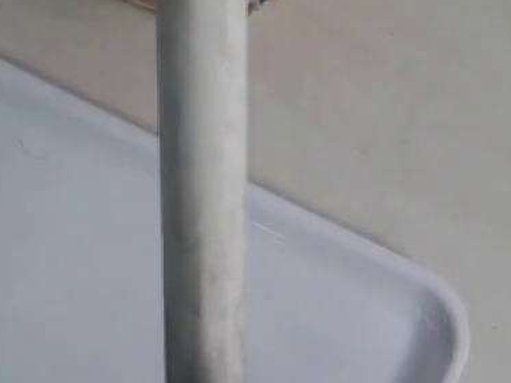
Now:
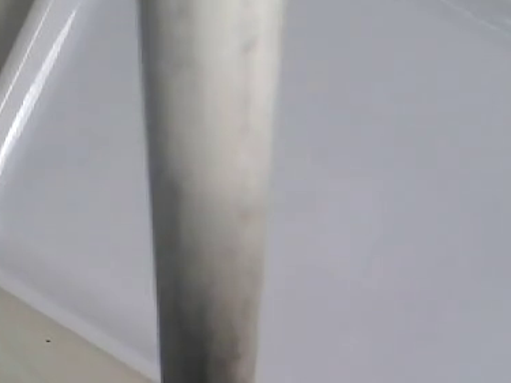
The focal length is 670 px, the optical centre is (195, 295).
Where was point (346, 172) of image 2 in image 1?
[137, 357]
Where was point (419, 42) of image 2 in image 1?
hidden
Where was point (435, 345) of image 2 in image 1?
out of view
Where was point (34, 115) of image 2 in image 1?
out of view
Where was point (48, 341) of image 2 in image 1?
out of view
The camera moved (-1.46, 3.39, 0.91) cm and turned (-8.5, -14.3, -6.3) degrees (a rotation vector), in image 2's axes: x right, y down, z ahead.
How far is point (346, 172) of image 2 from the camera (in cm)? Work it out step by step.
In image 1: (137, 357)
Lens distortion: small
Corrected for the turn = (137, 357) rotated by (8.5, 14.3, 6.3) degrees = (304, 260)
Parallax in y = 260 − 172 = 88 px
Pixels from centre = 260 − 295 = -35 px
Depth = (focal length × move down − pixels from centre × move ahead) / parallax = (670 × 3.39 − (-35) × 0.91) / 88 = (2271.3 − (-31.85)) / 88 = 2303.15 / 88 = 26.2 cm
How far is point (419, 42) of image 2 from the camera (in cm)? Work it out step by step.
In image 1: hidden, so can't triangulate
Depth by eye ≈ 25.0 cm
